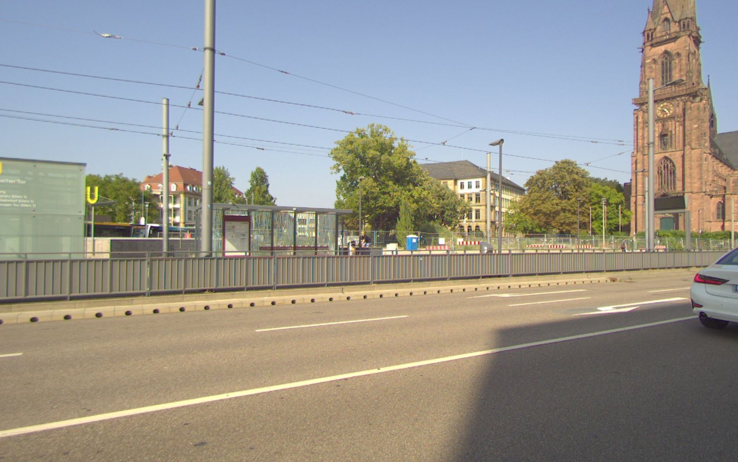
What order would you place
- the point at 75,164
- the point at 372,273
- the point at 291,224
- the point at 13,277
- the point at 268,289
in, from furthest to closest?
1. the point at 291,224
2. the point at 75,164
3. the point at 372,273
4. the point at 268,289
5. the point at 13,277

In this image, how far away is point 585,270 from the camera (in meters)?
17.4

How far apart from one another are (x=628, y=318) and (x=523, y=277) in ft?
25.8

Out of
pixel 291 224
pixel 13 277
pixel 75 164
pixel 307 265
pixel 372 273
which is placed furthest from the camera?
pixel 291 224

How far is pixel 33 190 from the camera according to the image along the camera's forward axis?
17.2m

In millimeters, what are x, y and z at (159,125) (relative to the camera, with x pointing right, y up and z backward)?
(-9297, 4494, -19120)

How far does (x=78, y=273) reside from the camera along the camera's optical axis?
348 inches

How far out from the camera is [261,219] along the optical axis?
2162cm

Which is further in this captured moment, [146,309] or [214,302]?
[214,302]

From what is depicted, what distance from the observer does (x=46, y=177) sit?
17.4 metres

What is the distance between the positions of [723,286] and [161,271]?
10255mm

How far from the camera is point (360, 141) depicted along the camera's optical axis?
71874mm

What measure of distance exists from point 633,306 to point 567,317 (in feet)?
7.89

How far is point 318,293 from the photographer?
11.0 m

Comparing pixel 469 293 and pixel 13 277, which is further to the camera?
pixel 469 293

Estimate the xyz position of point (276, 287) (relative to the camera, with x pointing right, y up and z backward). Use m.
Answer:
(-2.34, -1.37, -10.90)

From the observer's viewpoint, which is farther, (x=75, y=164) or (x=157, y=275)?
(x=75, y=164)

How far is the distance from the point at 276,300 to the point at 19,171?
13.9 m

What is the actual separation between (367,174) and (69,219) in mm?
57409

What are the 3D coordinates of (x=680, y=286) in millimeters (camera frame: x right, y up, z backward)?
(4607, -780, -6292)

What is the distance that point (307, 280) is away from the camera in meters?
11.4

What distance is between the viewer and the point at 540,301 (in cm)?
1008

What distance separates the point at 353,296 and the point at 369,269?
1369 millimetres
